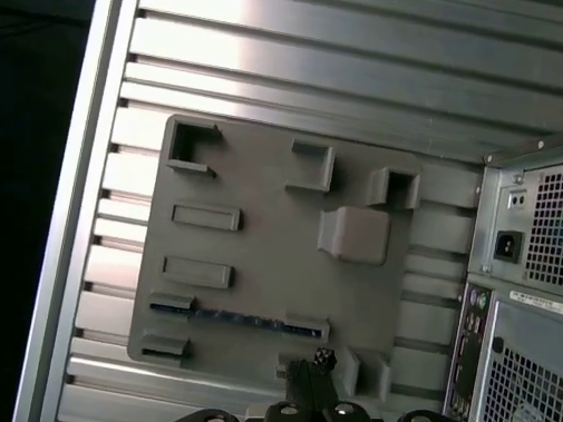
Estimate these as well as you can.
sensor-to-grey fixture plate at pixel (260, 235) distance (centimetres): 36.9
lens-to-point (55, 393) distance (centimetres): 36.9
point (185, 39) z-depth (centimetres): 38.0
estimated 3D distance, point (9, 409) to the grey fixture plate at pixel (260, 235) (centimetres): 117.0
estimated depth of point (332, 405) (centimetres): 12.3
